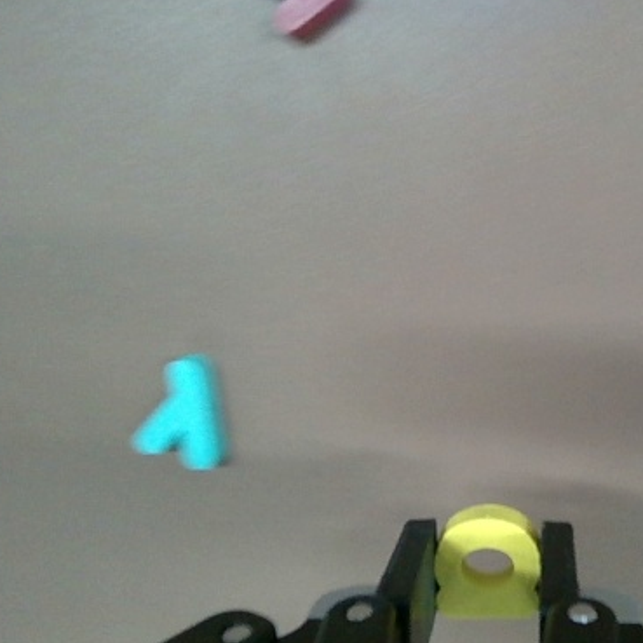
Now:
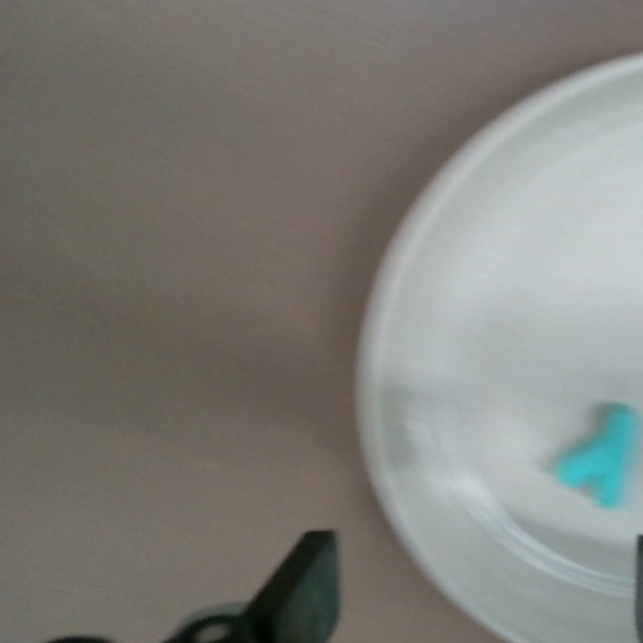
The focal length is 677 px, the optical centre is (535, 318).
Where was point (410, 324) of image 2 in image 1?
out of view
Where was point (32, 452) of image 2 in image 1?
[478, 461]
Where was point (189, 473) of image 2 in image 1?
[640, 449]
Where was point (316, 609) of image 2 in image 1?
on the gripper
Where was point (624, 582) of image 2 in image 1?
out of view
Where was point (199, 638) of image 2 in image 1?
on the gripper
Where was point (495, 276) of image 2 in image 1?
out of view
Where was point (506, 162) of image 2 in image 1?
out of view
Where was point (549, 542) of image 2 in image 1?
out of view
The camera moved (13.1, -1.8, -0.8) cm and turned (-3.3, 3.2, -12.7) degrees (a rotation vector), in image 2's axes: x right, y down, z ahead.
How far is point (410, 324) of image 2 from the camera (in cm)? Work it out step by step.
Match in image 1: out of view, so can't triangulate
Estimated depth: about 19.9 cm
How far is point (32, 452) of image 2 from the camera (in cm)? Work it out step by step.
Match in image 1: (478, 461)
Lens distortion: too large to triangulate
Estimated depth: about 22.5 cm
